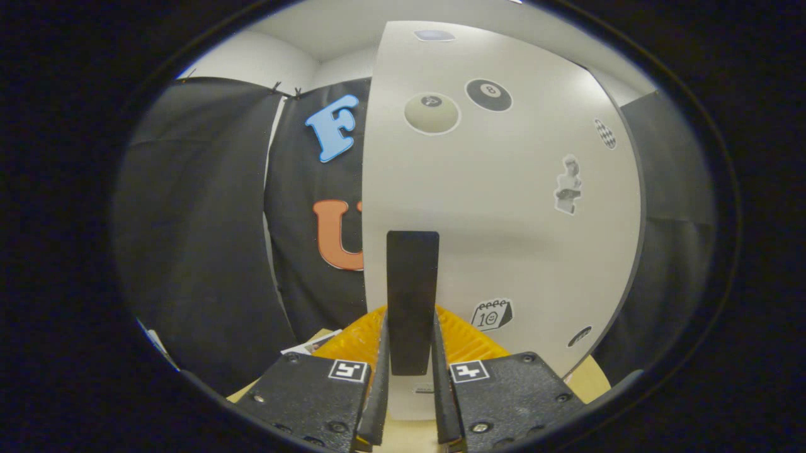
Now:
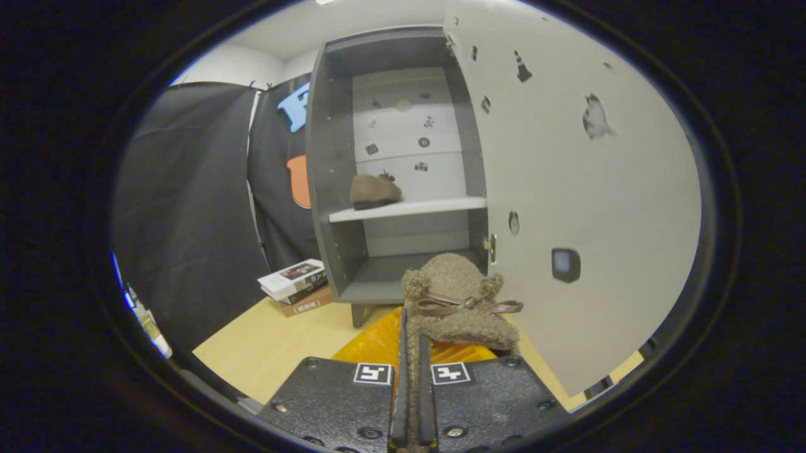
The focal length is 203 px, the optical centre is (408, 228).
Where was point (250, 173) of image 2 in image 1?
[267, 207]
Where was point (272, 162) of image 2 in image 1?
[295, 199]
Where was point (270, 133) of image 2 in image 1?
[294, 157]
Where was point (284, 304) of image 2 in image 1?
hidden
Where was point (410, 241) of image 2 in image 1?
hidden
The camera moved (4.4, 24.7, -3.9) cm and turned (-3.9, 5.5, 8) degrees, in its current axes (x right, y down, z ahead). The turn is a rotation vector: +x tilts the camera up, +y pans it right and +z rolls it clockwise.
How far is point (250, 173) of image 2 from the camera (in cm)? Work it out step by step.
In image 1: (267, 207)
Lens distortion: too large to triangulate
Depth ≈ 78.3 cm
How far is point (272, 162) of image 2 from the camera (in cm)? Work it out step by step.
In image 1: (295, 199)
Lens distortion: too large to triangulate
Depth ≈ 78.2 cm
